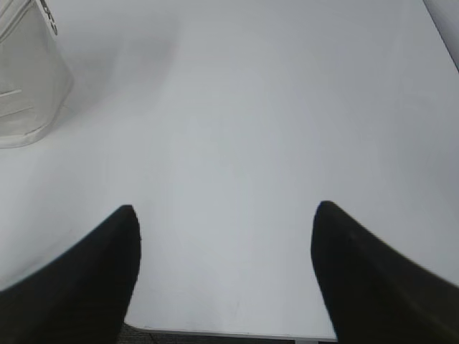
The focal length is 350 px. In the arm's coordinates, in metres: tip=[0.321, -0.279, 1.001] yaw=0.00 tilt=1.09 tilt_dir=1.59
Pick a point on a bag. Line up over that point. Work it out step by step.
Bag: pixel (25, 79)
Where the gripper would land: below the picture
Gap right in the picture ≈ -0.213 m
Gap up in the picture ≈ 0.246 m
Picture right, in the arm's axes = (cos(yaw), sin(yaw)) = (cos(0.00), sin(0.00)) = (1.000, 0.000)
Picture up, in the arm's axes = (-sin(yaw), cos(yaw)) = (0.000, 1.000)
Move = gap right × picture right + gap up × picture up = -0.213 × (1.000, 0.000) + 0.246 × (0.000, 1.000) = (-0.213, 0.246) m
Target = tip + move = (0.321, -0.279) + (-0.213, 0.246) = (0.108, -0.033) m
Distance to move = √((-0.213)² + 0.246²) = 0.325 m
Lined up to begin with (within 0.02 m)? 0.325 ≥ 0.02, so no
